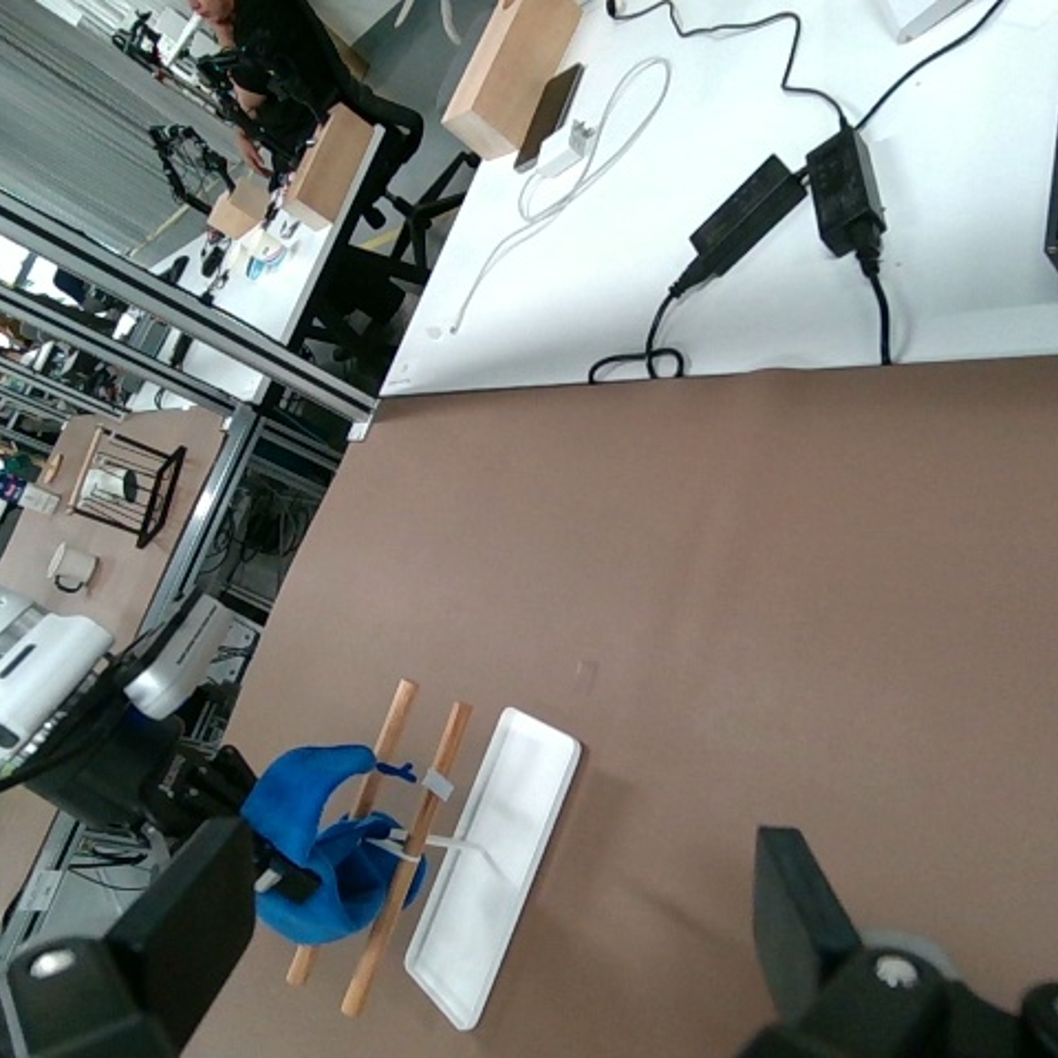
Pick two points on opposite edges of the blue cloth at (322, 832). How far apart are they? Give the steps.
Physical size ≈ 11.9 cm
Edges: (310, 749), (337, 936)
Apparent size = √((337 - 310)² + (936 - 749)²) = 189 px
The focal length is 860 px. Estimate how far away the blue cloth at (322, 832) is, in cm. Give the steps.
Depth = focal length · physical size / apparent size = 860 · 11.9 / 189 = 54.1 cm
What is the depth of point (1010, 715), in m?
0.466
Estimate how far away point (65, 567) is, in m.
2.222
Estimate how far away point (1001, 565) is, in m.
0.502
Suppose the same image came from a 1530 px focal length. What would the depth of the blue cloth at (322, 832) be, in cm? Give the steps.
Depth = focal length · physical size / apparent size = 1530 · 11.9 / 189 = 96.3 cm
